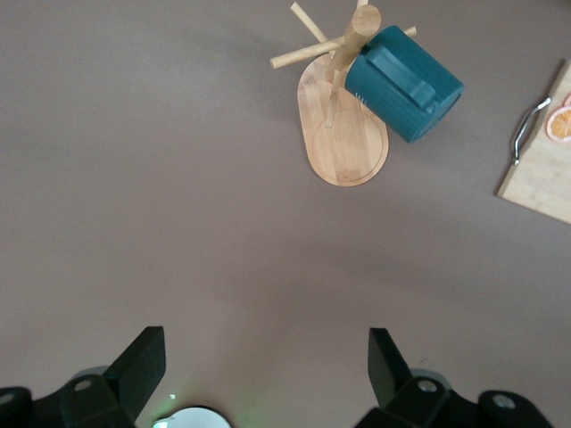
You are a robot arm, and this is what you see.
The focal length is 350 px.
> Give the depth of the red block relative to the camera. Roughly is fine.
I don't see a red block.
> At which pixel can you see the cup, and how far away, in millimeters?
[407, 84], 327 millimeters
